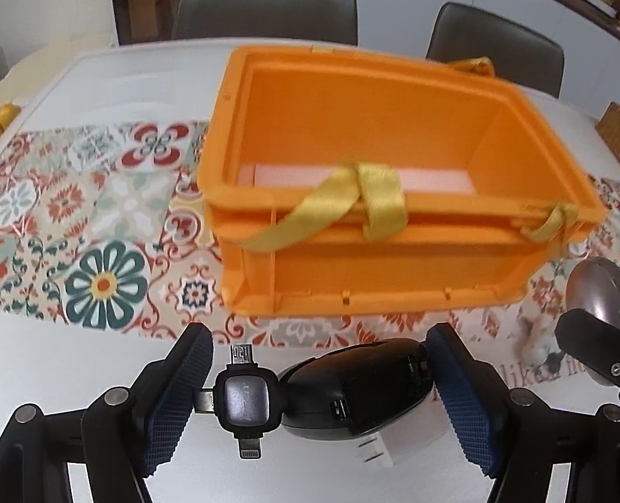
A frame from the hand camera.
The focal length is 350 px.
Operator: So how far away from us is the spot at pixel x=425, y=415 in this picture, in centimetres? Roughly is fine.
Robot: About 23 cm.
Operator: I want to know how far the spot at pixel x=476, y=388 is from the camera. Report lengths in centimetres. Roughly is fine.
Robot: About 8 cm.
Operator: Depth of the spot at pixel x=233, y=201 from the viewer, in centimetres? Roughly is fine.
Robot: About 16 cm.
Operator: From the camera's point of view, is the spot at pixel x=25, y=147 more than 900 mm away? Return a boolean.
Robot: False
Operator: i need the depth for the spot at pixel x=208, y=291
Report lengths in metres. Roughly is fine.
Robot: About 0.29 m.
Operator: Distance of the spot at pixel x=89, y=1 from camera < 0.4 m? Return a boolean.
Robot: False
